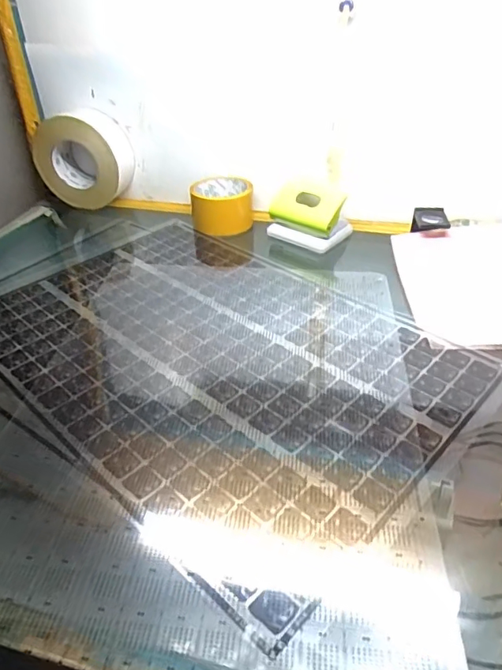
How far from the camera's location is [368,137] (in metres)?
0.836

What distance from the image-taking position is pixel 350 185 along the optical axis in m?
0.846

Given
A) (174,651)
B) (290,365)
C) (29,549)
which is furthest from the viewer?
(290,365)

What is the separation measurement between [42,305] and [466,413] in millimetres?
481

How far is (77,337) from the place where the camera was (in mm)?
552

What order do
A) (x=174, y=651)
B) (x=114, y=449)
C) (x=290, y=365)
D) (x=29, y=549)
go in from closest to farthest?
(x=174, y=651)
(x=29, y=549)
(x=114, y=449)
(x=290, y=365)

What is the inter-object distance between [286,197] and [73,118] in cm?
34.5

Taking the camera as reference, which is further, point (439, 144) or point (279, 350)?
point (439, 144)

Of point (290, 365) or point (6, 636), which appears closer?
point (6, 636)

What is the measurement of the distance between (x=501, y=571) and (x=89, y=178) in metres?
0.795

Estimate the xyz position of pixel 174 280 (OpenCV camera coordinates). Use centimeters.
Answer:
(-9.7, -6.9, 63.6)

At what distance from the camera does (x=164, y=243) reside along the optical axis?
725 mm

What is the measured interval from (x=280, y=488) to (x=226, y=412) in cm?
9.4

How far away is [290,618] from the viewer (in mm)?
308

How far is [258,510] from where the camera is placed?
37.1 centimetres

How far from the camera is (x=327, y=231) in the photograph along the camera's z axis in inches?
26.61

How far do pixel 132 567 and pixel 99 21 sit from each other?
0.824 metres

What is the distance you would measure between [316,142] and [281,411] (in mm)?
569

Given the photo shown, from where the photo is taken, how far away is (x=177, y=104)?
79.0 cm

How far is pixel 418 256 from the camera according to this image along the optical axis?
25.64 inches

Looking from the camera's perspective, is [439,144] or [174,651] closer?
[174,651]

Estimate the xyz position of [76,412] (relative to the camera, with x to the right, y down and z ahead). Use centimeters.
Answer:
(-16.0, 7.1, 45.7)

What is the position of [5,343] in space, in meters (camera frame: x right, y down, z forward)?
(-0.270, 0.009, 0.549)
